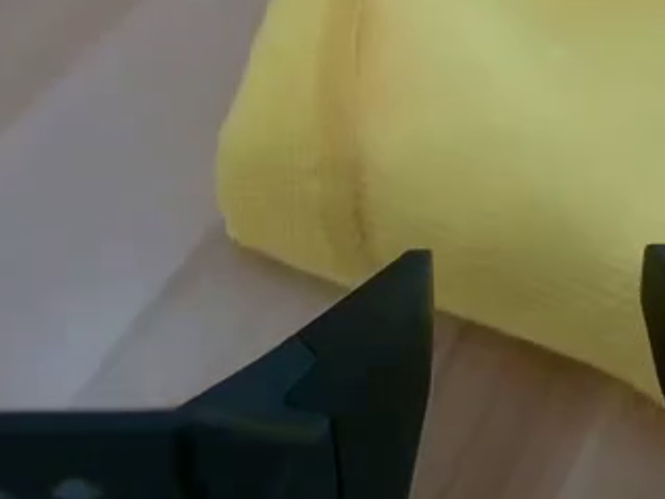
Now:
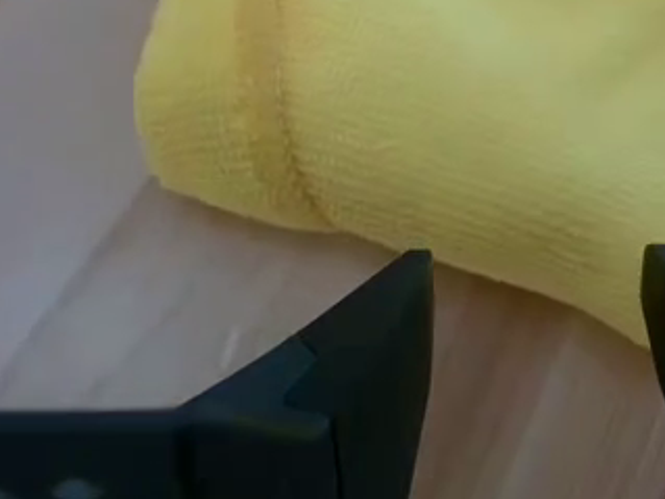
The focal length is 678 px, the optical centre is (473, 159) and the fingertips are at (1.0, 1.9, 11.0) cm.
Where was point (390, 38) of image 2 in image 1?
[454, 108]
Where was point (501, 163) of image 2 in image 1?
[551, 234]
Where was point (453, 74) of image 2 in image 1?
[510, 144]
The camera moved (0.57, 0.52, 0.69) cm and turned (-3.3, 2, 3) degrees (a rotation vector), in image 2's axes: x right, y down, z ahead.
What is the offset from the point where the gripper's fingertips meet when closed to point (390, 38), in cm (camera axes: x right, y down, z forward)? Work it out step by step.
In image 1: (454, 108)
Lens distortion: small
Without the rotation = (454, 108) rotated by (3.3, -2, -3) degrees = (426, 70)
Disparity in x = 426 - 390 = 36 px
Pixels from centre = 426 - 473 = -47 px
Depth = (focal length · move right - pixels from centre · move ahead) / disparity = (678 · 0.57 - (-47) · 0.69) / 36 = (386.46 - (-32.43)) / 36 = 418.89 / 36 = 11.6 cm
Right of the camera = (x - centre x) · depth / focal length = (390 - 473) · 11.6 / 678 = -1.4 cm
Down from the camera = (y - centre y) · depth / focal length = (38 - 159) · 11.6 / 678 = -2.1 cm
From the fingertips = (right, down, depth) - fingertips = (-1.4, -2.1, 11.6) - (1.0, 1.9, 11.0) = (-2.4, -4.0, 0.6) cm
If I closed now, would that point be between the fingertips? no
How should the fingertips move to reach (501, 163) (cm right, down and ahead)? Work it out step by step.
In image 1: (551, 234)
Lens distortion: small
Without the rotation = (551, 234) rotated by (3.3, -2, -3) degrees = (530, 191)
Disparity in x = 530 - 501 = 29 px
Pixels from centre = 530 - 473 = 57 px
Depth = (focal length · move right - pixels from centre · move ahead) / disparity = (678 · 0.57 - 57 · 0.69) / 29 = (386.46 - 39.33) / 29 = 347.13 / 29 = 12.0 cm
Right of the camera = (x - centre x) · depth / focal length = (501 - 473) · 12.0 / 678 = 0.5 cm
Down from the camera = (y - centre y) · depth / focal length = (163 - 159) · 12.0 / 678 = 0.1 cm
From the fingertips = (right, down, depth) - fingertips = (0.5, 0.1, 12.0) - (1.0, 1.9, 11.0) = (-0.5, -1.8, 1.0) cm
If I closed now, would that point be between the fingertips? no
